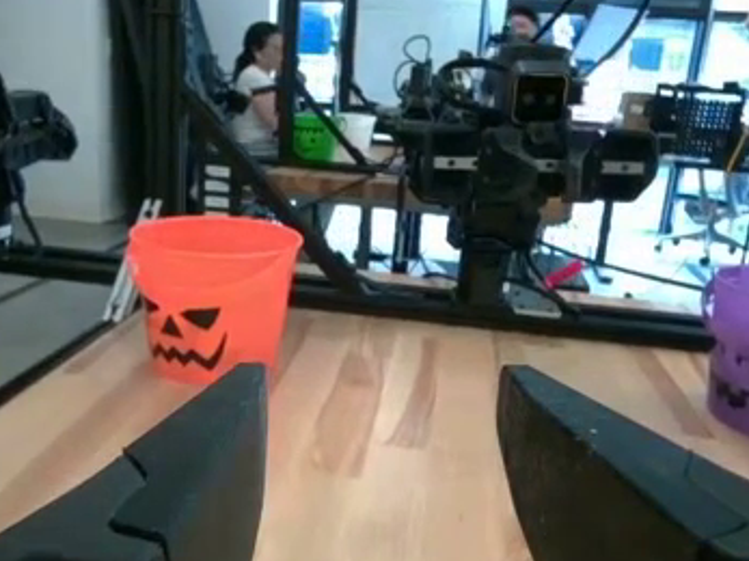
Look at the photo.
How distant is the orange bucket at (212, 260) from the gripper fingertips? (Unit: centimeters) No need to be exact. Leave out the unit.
44

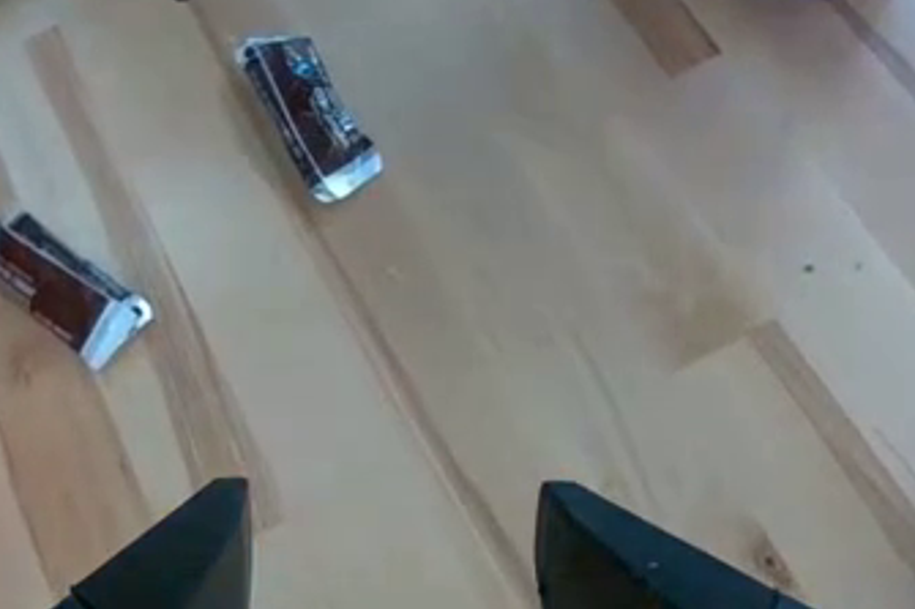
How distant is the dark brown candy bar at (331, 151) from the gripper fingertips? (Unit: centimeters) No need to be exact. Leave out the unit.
24

